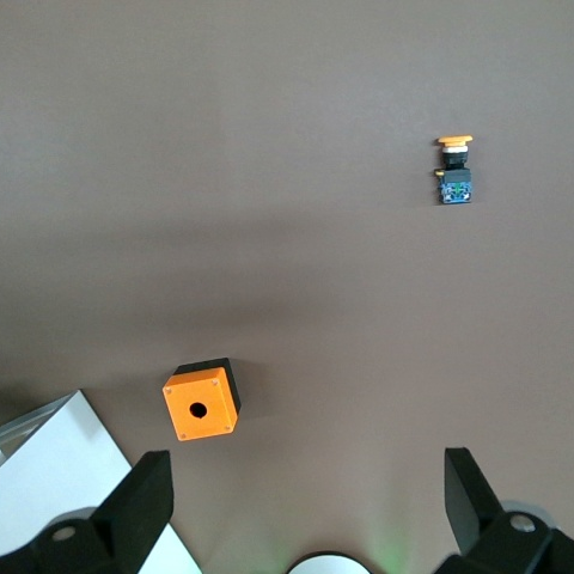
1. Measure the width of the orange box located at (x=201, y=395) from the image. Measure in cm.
8.7 centimetres
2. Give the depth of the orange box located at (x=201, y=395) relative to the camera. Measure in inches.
22.5 inches
